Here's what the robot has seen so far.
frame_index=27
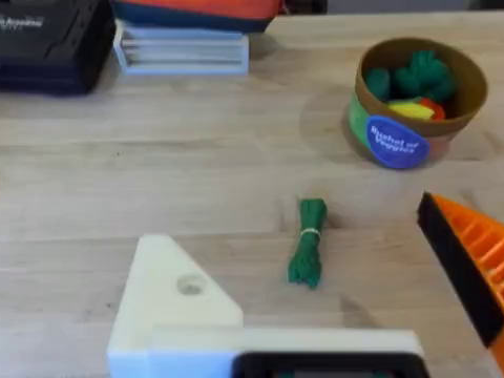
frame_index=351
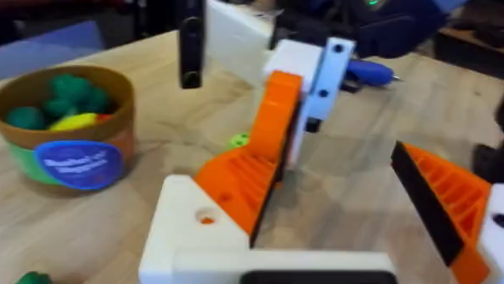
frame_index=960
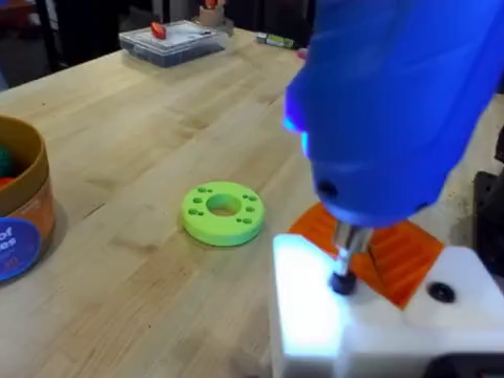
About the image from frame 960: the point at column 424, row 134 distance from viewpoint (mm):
111
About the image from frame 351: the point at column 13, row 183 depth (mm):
350
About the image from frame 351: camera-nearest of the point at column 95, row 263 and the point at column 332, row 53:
point at column 332, row 53
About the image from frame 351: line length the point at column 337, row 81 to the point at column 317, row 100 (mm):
21
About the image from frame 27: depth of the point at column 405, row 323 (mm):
375
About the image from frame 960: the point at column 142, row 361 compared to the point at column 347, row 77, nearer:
point at column 347, row 77
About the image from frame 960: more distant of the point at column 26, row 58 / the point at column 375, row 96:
point at column 26, row 58
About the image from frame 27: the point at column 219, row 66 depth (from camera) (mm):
560
